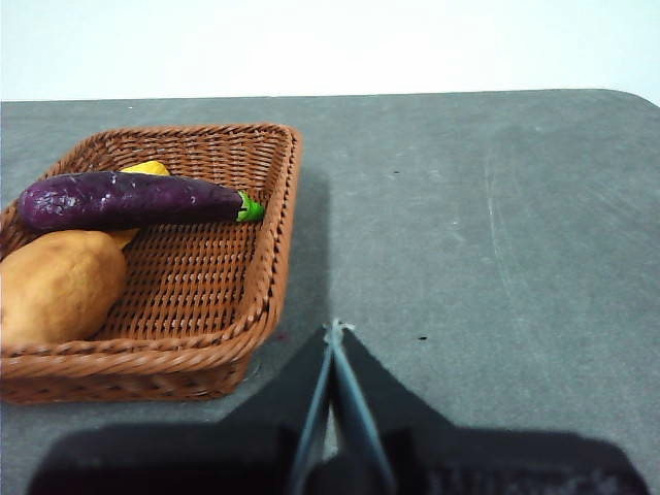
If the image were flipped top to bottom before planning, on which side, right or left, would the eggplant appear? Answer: left
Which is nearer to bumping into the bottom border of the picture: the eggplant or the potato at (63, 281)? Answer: the potato
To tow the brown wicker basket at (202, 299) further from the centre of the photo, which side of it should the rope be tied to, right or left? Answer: left
